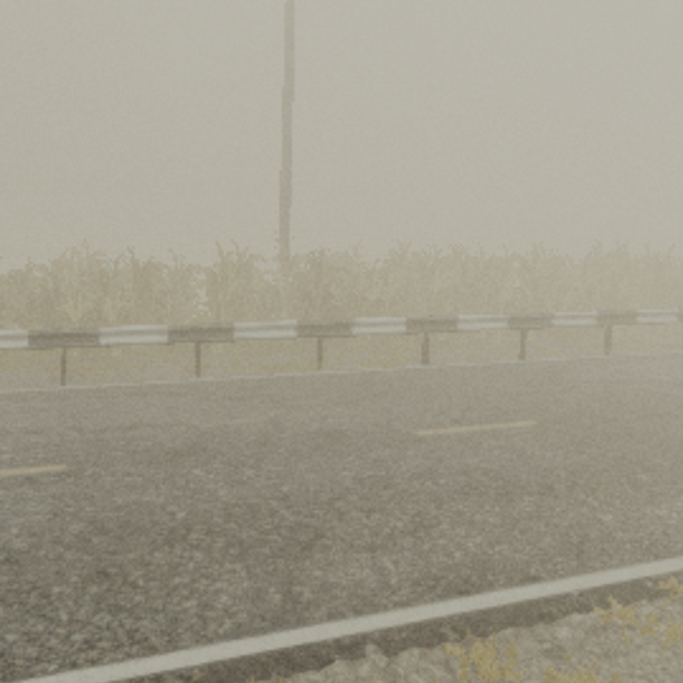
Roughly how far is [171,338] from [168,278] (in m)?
6.43

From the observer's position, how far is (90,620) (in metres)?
6.64

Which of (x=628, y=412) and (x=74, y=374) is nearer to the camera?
(x=628, y=412)

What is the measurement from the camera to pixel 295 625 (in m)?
6.62

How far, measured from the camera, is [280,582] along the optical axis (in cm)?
716

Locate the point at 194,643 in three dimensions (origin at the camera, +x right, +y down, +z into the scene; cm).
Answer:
(-103, 215, 641)

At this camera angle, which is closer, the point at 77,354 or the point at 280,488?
the point at 280,488

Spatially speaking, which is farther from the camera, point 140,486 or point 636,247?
point 636,247

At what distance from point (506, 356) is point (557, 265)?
4701 mm

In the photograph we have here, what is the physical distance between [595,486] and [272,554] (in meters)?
3.75

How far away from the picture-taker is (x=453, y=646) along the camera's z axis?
6597mm

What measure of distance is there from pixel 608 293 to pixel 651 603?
13.7 metres

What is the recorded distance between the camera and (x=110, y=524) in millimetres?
8064

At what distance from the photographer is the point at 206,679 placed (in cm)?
614

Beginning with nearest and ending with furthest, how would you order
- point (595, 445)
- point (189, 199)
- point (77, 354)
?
point (595, 445), point (77, 354), point (189, 199)

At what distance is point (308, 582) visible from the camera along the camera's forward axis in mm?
7170

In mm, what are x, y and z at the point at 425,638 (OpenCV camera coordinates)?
(689, 2261, 6613)

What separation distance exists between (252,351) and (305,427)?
5.07 m

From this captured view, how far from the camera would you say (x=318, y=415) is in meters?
11.3

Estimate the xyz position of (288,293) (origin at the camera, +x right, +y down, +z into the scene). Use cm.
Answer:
(-103, -107, 1701)

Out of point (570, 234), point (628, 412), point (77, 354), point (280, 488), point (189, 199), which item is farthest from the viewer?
point (189, 199)
